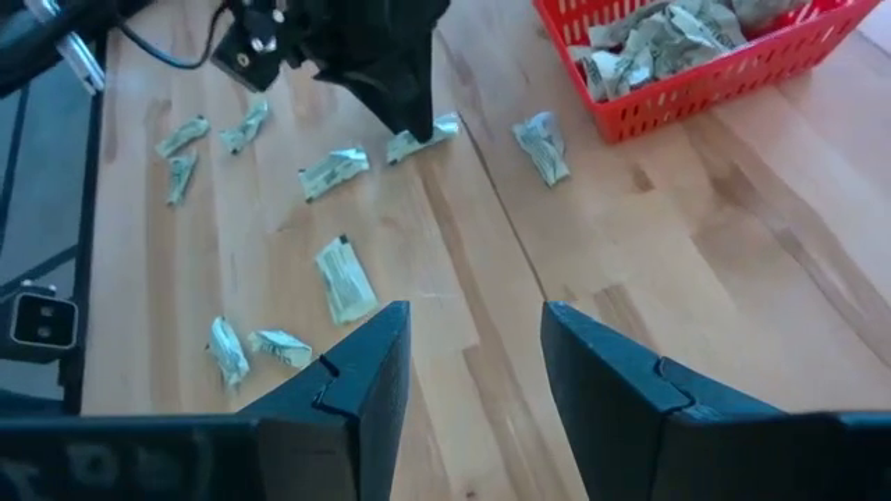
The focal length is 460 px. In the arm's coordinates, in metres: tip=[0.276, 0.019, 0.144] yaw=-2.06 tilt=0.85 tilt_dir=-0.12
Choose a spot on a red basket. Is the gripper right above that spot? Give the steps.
Red basket: at (805, 34)
Going straight down, the gripper lands at: (572, 393)
Offset right in the picture ≈ 0.136 m
Offset up in the picture ≈ 0.160 m
Picture right, in the arm's axes = (cos(yaw), sin(yaw)) = (cos(-2.06), sin(-2.06)) = (-0.470, -0.883)
Picture up, in the arm's axes = (-sin(yaw), cos(yaw)) = (0.883, -0.470)
Move = offset right × picture right + offset up × picture up = 0.136 × (-0.470, -0.883) + 0.160 × (0.883, -0.470) = (0.077, -0.195) m
Goal = tip + move = (0.276, 0.019) + (0.077, -0.195) = (0.353, -0.176) m
Length of the move = √(0.077² + (-0.195)²) = 0.210 m
Lined up (within 0.02 m)? 0.210 ≥ 0.02, so no
